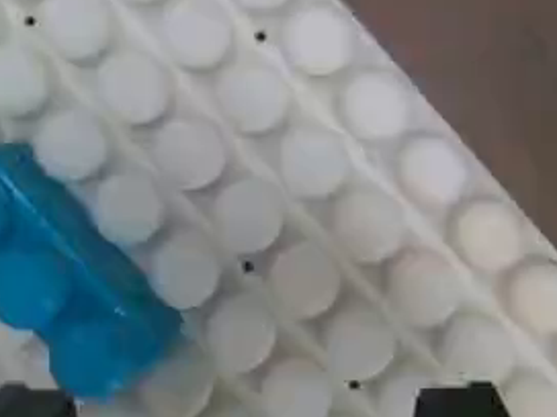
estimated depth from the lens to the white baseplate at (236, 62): 0.290 meters
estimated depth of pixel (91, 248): 0.283 meters
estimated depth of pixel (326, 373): 0.304 meters
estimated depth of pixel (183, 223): 0.304 meters
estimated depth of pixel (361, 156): 0.292 meters
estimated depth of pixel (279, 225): 0.292 meters
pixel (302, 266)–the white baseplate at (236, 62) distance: 0.079 meters
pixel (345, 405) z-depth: 0.309 meters
